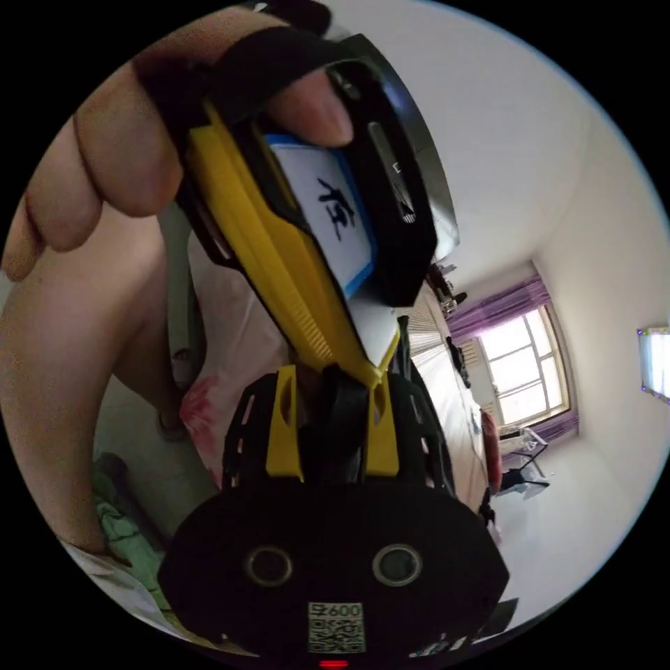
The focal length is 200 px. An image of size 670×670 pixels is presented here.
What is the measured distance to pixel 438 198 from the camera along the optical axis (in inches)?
53.13

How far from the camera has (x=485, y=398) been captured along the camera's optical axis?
3.79 metres

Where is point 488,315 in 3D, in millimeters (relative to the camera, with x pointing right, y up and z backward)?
(3587, 649, -3692)

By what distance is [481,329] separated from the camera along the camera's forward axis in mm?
3803

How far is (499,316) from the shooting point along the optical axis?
3555 mm

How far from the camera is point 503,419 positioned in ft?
11.47

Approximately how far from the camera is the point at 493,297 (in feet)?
11.86

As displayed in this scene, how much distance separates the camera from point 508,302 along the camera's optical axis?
3.40m

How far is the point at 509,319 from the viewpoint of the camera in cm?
341.8

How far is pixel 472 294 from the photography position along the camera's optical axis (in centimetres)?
393.7
